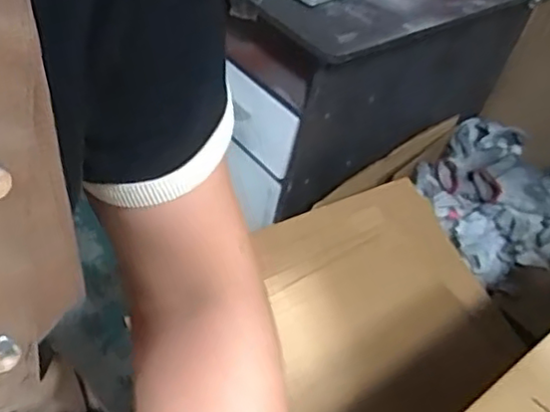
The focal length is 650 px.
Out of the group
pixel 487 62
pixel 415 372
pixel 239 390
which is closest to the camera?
pixel 239 390

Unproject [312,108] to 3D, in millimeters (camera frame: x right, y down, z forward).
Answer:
(55, -150, 1010)

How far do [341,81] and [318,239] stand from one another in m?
0.309

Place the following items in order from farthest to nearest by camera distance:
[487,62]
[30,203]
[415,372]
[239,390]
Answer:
1. [487,62]
2. [415,372]
3. [239,390]
4. [30,203]

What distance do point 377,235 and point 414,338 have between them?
20.9cm

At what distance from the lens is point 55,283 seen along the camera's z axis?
0.233 m

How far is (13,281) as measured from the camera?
21.9 centimetres

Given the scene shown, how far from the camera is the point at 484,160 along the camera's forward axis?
4.653ft

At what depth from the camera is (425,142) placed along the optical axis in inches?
51.47

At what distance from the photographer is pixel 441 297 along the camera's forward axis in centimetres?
107.9

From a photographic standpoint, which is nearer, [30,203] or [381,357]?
[30,203]

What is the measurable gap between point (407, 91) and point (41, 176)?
3.334 feet

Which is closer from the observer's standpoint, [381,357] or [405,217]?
[381,357]

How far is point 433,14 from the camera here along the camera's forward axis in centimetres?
106.0

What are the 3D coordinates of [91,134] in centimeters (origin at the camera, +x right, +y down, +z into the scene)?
(-6.9, -2.7, 23.7)

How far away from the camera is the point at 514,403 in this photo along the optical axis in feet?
1.738

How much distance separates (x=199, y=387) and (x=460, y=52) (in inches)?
41.57

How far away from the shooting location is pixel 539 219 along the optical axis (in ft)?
4.458

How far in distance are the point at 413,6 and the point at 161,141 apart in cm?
86.5

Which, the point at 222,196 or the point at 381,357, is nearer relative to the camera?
the point at 222,196

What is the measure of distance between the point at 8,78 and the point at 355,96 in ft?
2.992

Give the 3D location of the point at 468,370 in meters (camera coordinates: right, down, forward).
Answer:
(0.263, 0.226, 0.951)

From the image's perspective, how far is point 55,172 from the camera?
21.4 cm
